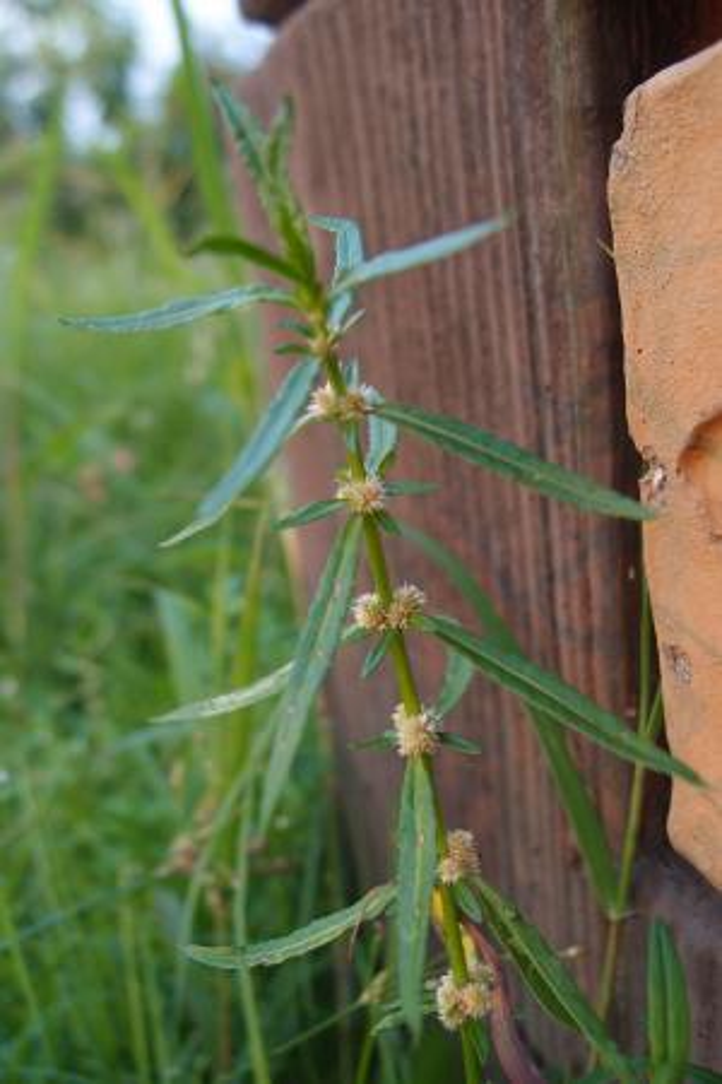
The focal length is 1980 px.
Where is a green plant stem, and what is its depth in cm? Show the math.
Pixel: (415, 704)
Edges: (321, 336), (472, 1080)
Span in pixels = √((472 - 321)² + (1080 - 336)²) = 759 px
Physical span ≈ 11.0 cm
Distance = focal length · physical span / span in pixels = 1980 · 11.0 / 759 = 28.7 cm
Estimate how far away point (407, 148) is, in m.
0.361
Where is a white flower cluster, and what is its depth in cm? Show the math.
Pixel: (391, 613)
Edges: (354, 620), (424, 598)
Span in pixels = √((424 - 354)² + (620 - 598)²) = 73 px
Physical span ≈ 1.1 cm
Distance = focal length · physical span / span in pixels = 1980 · 1.1 / 73 = 29.8 cm
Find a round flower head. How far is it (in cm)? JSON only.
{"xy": [340, 403], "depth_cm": 26.9}
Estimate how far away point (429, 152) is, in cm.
35.2
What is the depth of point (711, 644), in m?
0.298
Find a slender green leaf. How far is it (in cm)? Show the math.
Pixel: (542, 723)
Edges: (398, 521), (614, 902)
Span in pixels = √((614 - 398)² + (902 - 521)²) = 438 px
Physical span ≈ 7.3 cm
Distance = focal length · physical span / span in pixels = 1980 · 7.3 / 438 = 33.0 cm
